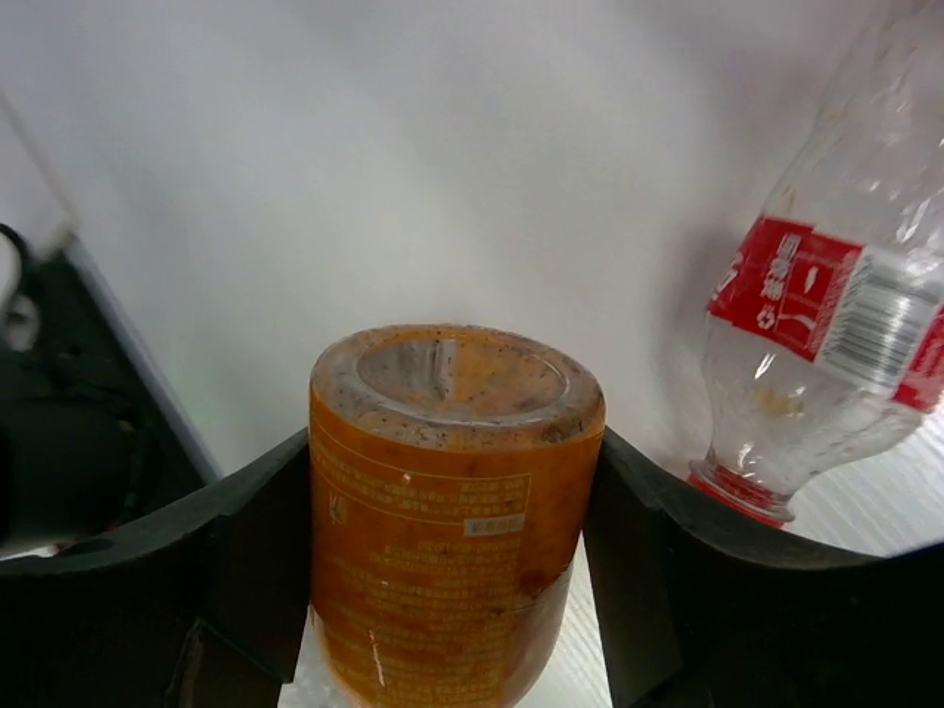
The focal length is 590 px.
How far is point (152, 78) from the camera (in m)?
0.270
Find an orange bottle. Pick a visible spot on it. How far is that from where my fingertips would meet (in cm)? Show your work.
Where the fingertips would meet: pixel (454, 433), depth ~ 14.9 cm
Orange bottle: pixel (457, 435), depth ~ 9.2 cm
Ahead = object depth - fingertip depth = 9.2 - 14.9 = -5.7 cm
Right of the fingertips ~ 0.3 cm
Down from the fingertips ~ -0.7 cm
Distance = sqrt(ahead**2 + right**2 + down**2) = sqrt((-5.7)**2 + 0.3**2 + (-0.7)**2) = 5.8 cm
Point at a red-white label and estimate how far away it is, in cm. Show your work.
Pixel: (844, 303)
Edges: (818, 366), (865, 246)
Size in pixels = sqrt((865 - 818)**2 + (366 - 246)**2) = 129 px
True size ~ 3.0 cm
Distance = focal length * true size / size in pixels = 590 * 3.0 / 129 = 13.7 cm
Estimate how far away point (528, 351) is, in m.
0.136
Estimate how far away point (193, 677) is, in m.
0.075
